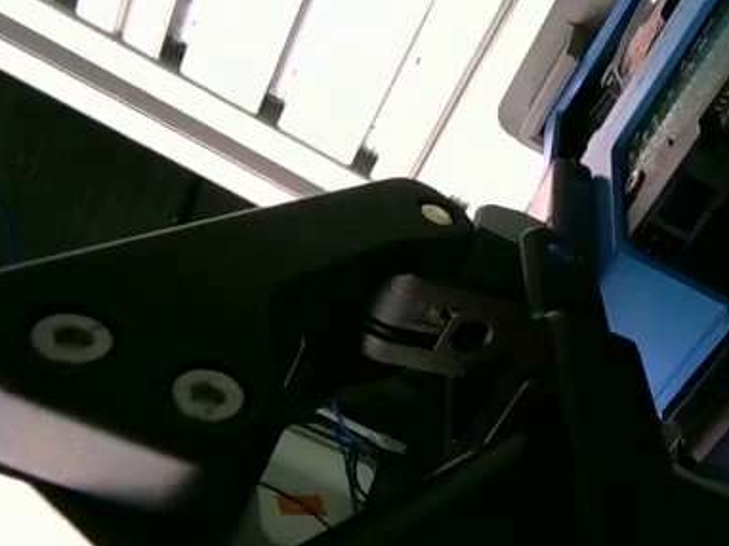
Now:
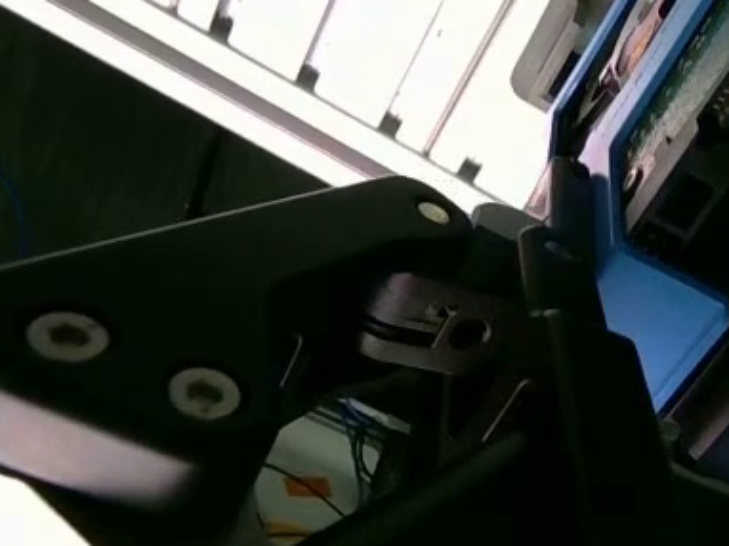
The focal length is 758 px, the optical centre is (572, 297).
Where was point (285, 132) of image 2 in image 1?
[247, 169]
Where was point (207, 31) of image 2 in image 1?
[156, 58]
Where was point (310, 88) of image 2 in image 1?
[273, 122]
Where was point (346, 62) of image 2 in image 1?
[316, 90]
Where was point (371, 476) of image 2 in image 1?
[365, 495]
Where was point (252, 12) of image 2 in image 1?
[207, 37]
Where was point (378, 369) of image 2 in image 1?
on the gripper
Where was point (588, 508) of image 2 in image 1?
on the gripper
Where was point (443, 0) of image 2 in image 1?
[422, 24]
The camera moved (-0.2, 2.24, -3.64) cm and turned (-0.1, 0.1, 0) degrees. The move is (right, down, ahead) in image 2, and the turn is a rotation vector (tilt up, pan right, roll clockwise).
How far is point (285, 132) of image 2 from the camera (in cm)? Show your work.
In image 1: (247, 169)
Lens distortion: small
Corrected for the turn = (247, 169) rotated by (0.1, -0.1, 0) degrees = (245, 168)
Shift in x = 245 − 285 = -40 px
Pixels from centre = 245 − 572 = -327 px
Depth = (focal length × move right − pixels from centre × move ahead) / shift = (758 × (-0.2) − (-327) × (-3.64)) / (-40) = (-151.6 − 1190.28) / (-40) = -1341.88 / (-40) = 33.5 cm
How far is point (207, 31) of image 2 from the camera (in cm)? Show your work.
In image 1: (156, 58)
Lens distortion: small
Corrected for the turn = (156, 58) rotated by (0.1, -0.1, 0) degrees = (154, 56)
Shift in x = 154 − 207 = -53 px
Pixels from centre = 154 − 572 = -418 px
Depth = (focal length × move right − pixels from centre × move ahead) / shift = (758 × (-0.2) − (-418) × (-3.64)) / (-53) = (-151.6 − 1521.52) / (-53) = -1673.12 / (-53) = 31.6 cm
